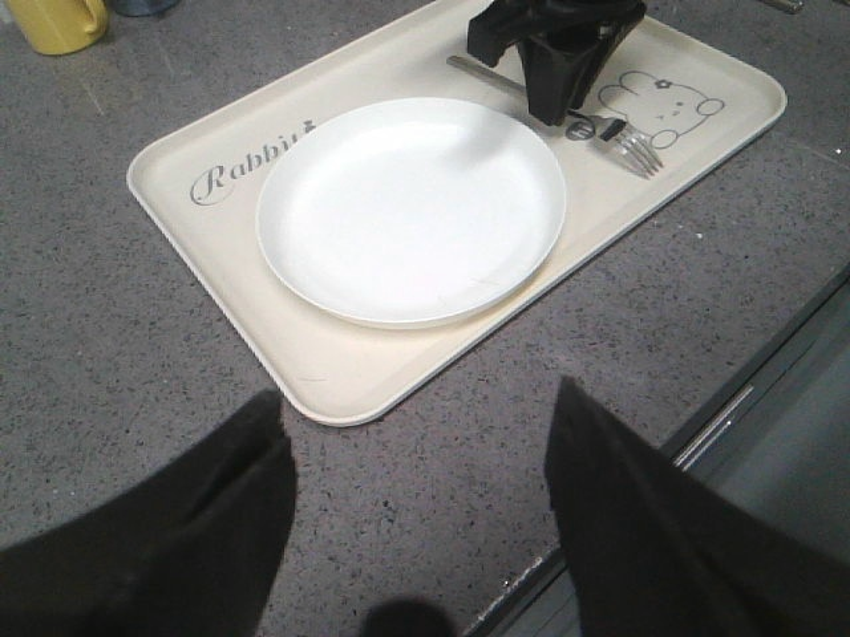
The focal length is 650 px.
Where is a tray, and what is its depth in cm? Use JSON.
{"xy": [695, 98], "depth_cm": 44.3}
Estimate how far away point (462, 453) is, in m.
0.309
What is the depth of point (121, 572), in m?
0.065
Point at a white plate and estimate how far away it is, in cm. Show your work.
Location: (415, 209)
Opposite edges: (258, 212), (563, 212)
Size in pixels = 563 - 258 = 305 px
True size ≈ 18.0 cm
Depth = focal length * true size / size in pixels = 650 * 18.0 / 305 = 38.4 cm
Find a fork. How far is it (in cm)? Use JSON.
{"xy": [632, 145], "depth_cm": 41.4}
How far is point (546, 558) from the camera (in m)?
0.277
